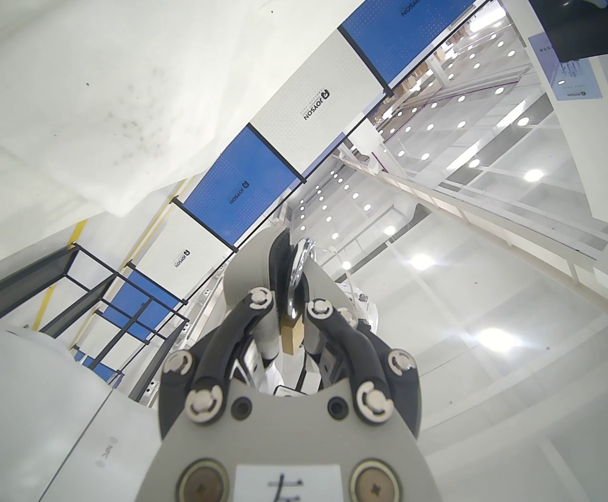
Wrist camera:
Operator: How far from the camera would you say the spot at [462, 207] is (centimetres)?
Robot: 689.1 cm
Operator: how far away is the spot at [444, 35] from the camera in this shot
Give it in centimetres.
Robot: 221.2 cm
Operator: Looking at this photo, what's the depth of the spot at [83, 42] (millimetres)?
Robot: 98 mm
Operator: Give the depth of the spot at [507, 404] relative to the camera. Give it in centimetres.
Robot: 523.5 cm
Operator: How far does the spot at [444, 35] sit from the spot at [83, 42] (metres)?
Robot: 3.493 m
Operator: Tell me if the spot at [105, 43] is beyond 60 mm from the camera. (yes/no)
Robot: yes
